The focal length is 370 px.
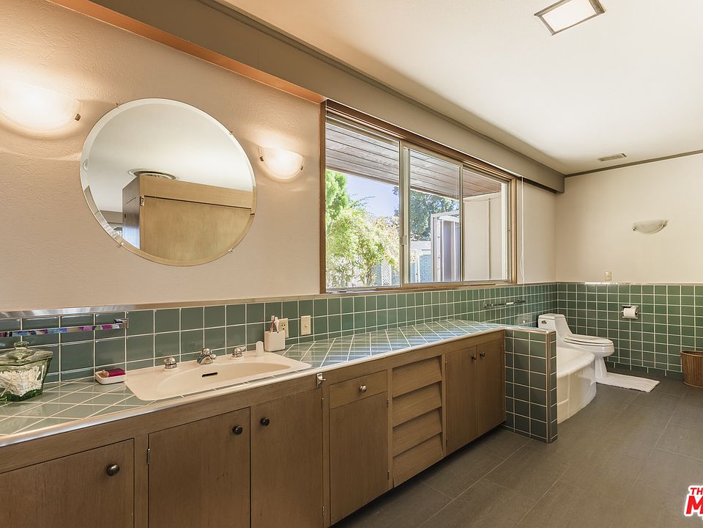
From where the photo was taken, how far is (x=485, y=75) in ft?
8.16

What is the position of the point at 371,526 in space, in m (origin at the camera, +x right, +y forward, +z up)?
(0.10, 1.79, -1.27)

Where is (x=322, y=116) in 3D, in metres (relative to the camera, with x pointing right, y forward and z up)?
(-0.19, 2.36, 0.94)

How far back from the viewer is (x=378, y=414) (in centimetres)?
192

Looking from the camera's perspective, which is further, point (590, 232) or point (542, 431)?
point (590, 232)

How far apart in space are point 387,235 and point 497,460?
1705 mm

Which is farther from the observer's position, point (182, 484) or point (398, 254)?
point (398, 254)

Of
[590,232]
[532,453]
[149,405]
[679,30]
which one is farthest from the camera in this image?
[590,232]

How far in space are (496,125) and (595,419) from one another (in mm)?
2627

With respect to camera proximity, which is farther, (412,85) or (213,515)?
(412,85)

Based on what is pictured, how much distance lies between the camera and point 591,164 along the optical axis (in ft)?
14.9

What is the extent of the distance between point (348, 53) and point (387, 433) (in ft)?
7.12

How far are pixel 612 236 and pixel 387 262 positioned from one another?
11.6 feet

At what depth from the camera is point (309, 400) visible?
162 cm

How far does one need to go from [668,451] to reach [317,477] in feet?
8.09

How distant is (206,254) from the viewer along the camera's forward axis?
6.10 ft

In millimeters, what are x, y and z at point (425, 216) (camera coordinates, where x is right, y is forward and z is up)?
(642, 3244, 413)

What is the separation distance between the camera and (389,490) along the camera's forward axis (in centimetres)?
204

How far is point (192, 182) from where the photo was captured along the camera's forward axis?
1.85m

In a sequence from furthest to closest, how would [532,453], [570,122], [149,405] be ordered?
1. [570,122]
2. [532,453]
3. [149,405]

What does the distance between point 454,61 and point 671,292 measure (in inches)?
153

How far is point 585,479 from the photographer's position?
219 cm

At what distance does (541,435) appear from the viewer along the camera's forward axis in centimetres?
266
